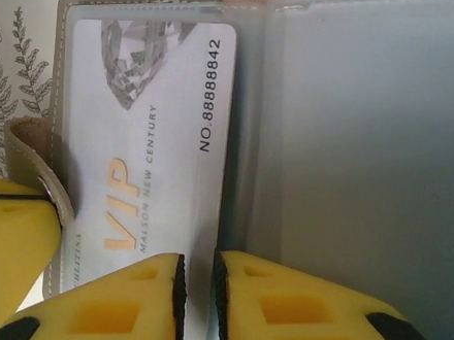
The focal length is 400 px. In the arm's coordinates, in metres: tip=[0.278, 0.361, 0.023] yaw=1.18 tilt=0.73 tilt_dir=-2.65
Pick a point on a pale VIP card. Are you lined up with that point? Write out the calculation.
Pale VIP card: at (148, 96)
Going straight down, the gripper lands at: (201, 270)
Gap right in the picture ≈ -0.014 m
Gap up in the picture ≈ 0.042 m
Picture right, in the arm's axes = (cos(yaw), sin(yaw)) = (cos(1.18), sin(1.18)) = (0.381, 0.925)
Picture up, in the arm's axes = (-sin(yaw), cos(yaw)) = (-0.925, 0.381)
Move = gap right × picture right + gap up × picture up = -0.014 × (0.381, 0.925) + 0.042 × (-0.925, 0.381) = (-0.044, 0.003) m
New position = tip + move = (0.278, 0.361) + (-0.044, 0.003) = (0.234, 0.364) m
Length of the move = √((-0.044)² + 0.003²) = 0.044 m
Lined up (within 0.02 m)? 0.044 ≥ 0.02, so no
